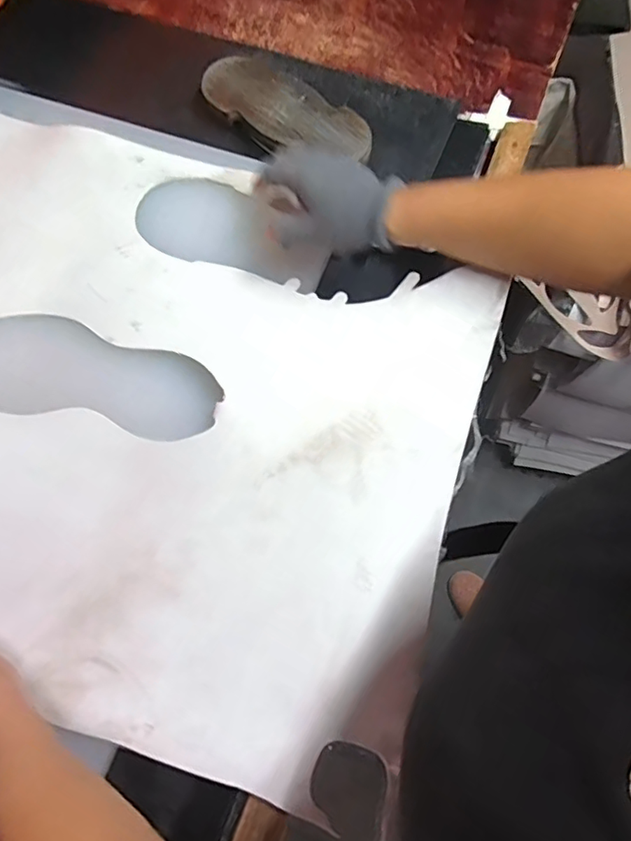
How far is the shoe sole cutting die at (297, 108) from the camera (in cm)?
58.5
